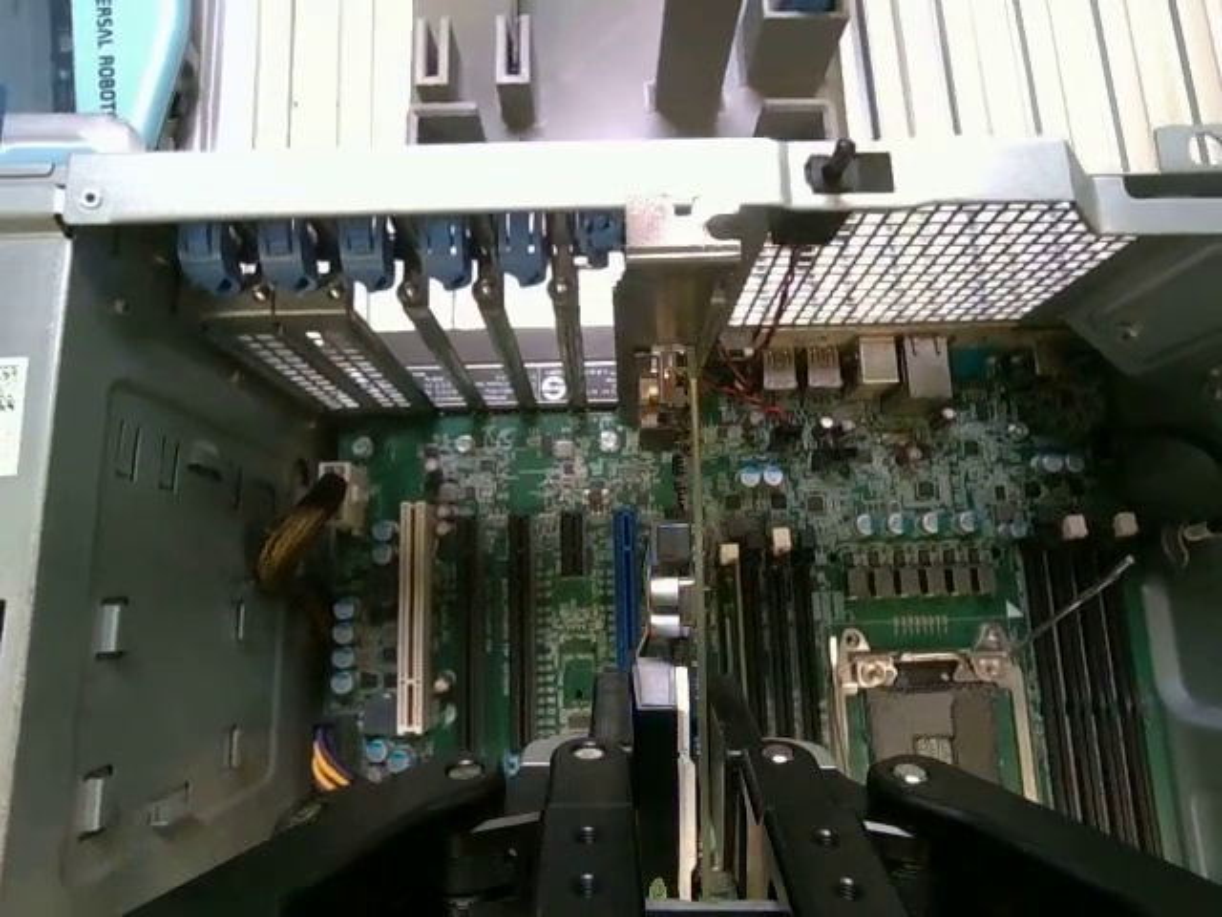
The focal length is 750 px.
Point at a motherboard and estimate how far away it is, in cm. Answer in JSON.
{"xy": [902, 535], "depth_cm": 30.1}
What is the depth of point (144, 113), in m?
0.329
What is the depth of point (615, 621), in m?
0.290
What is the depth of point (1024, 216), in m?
0.205
